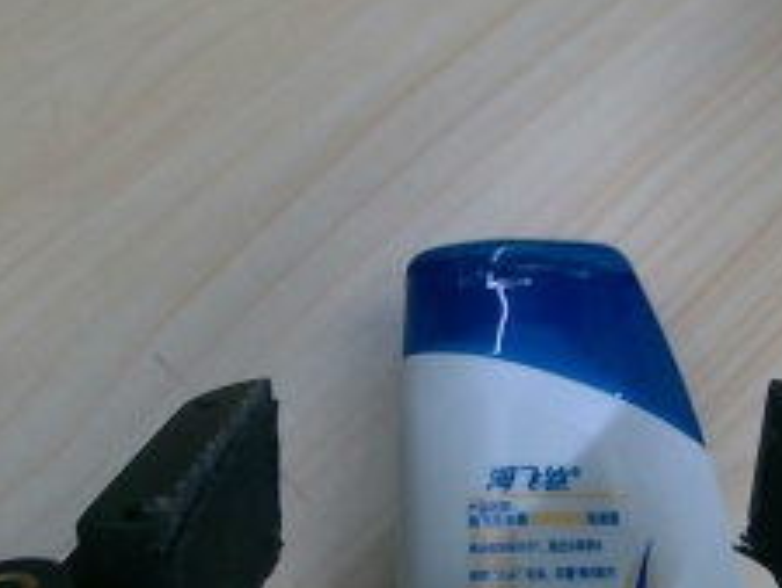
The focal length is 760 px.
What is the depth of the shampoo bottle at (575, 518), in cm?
12.0
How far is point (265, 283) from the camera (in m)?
0.164
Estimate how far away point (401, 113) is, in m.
0.177
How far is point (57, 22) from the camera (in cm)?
18.2
